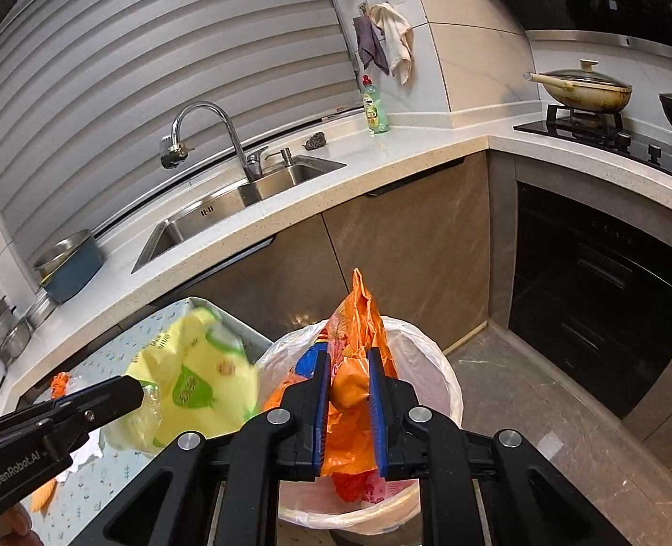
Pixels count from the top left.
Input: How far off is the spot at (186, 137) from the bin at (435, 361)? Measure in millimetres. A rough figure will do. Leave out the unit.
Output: 1085
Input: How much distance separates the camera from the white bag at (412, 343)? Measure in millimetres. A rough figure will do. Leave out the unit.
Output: 314
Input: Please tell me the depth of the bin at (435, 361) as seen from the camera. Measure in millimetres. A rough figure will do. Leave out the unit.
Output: 278
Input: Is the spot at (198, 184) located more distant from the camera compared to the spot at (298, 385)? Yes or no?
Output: Yes
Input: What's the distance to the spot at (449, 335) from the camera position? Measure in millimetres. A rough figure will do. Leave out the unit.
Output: 978
